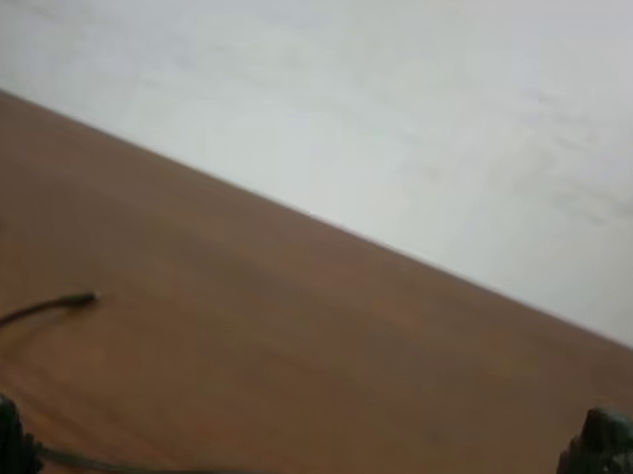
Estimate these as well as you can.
The point at (x=95, y=310) closer than 80 centimetres to the lens? -> yep
How far into the scene is the point at (x=457, y=86), counting from the camera? A rough figure will do. -> Estimated at 58 centimetres.
Guess how far the point at (x=221, y=250) is from the lens. A rough figure will do. -> About 55 centimetres.
Let me know whether the point at (x=295, y=182) is farther from the camera than 30 centimetres. -> yep
Please determine how far apart the point at (x=95, y=310) and the point at (x=457, y=86) are. A rough figure will do. -> Close to 40 centimetres.
Is it the case that the point at (x=236, y=446) is closer to the camera than the point at (x=254, y=195)? -> yep
